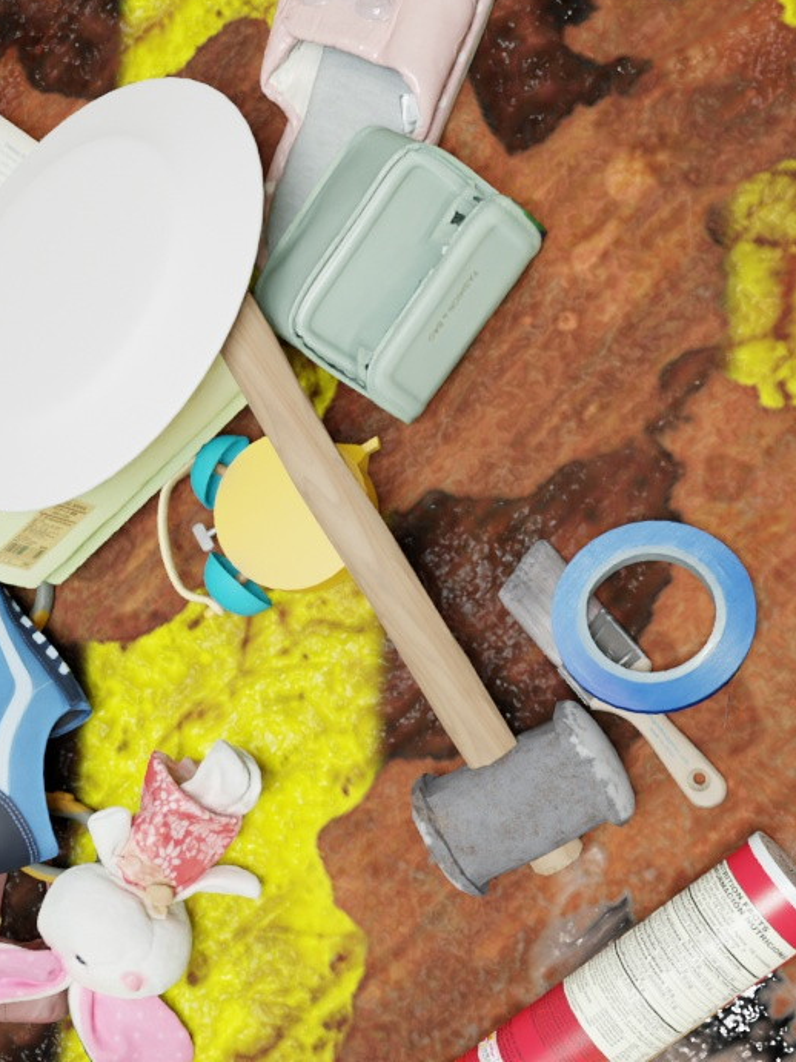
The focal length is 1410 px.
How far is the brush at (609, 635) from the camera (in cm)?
68.6
